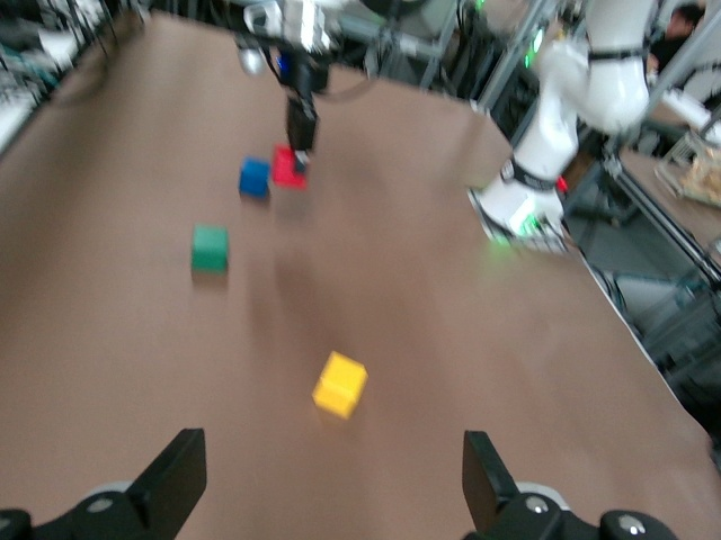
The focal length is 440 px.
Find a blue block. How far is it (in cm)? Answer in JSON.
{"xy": [256, 169], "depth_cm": 82.1}
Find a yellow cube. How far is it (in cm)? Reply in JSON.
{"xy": [339, 388], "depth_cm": 57.0}
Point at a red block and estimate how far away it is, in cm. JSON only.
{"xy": [286, 177], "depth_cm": 68.8}
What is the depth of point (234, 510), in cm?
47.2
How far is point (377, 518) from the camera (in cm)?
51.2
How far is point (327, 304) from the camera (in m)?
0.72
